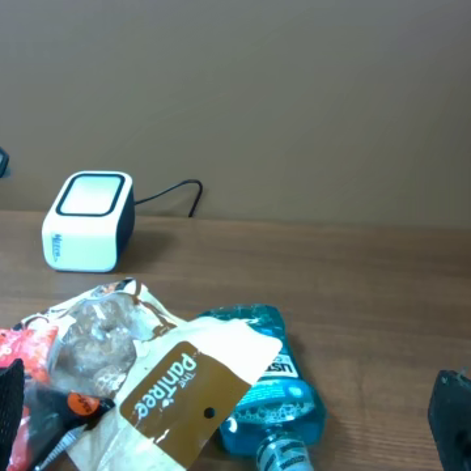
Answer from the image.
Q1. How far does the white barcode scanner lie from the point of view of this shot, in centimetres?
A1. roughly 48.4 cm

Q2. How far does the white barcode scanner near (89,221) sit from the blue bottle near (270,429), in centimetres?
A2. roughly 31.5 cm

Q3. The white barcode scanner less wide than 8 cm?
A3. no

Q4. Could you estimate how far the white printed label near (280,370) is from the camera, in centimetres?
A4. roughly 30.3 cm

